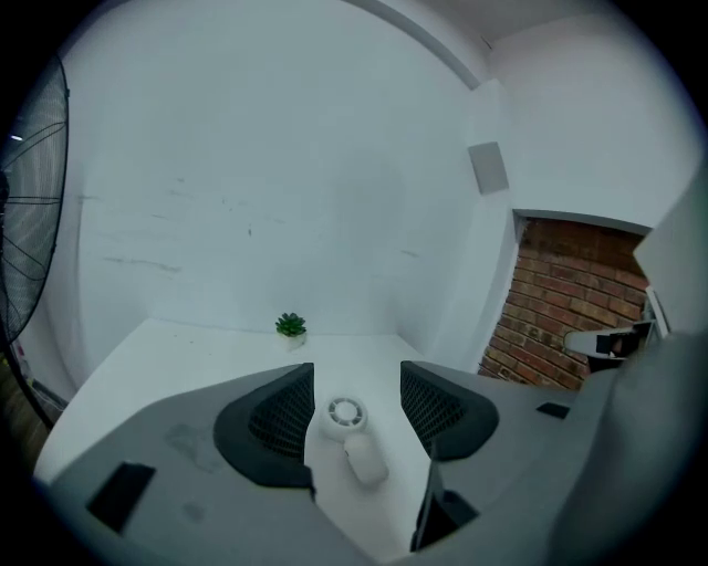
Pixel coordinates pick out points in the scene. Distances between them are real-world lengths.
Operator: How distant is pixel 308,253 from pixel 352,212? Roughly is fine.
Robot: 16 centimeters.
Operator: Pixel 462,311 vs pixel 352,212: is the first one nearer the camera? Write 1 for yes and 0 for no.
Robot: 0
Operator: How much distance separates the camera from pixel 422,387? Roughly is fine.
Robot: 7 centimeters.
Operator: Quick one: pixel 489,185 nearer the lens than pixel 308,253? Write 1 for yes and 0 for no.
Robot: 0
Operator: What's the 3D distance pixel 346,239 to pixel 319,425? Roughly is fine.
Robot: 40 centimeters.
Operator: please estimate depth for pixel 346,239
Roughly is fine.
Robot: 43 centimeters.
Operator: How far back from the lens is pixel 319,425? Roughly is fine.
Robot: 21 centimeters.
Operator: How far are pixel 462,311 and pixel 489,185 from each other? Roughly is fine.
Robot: 58 centimeters.
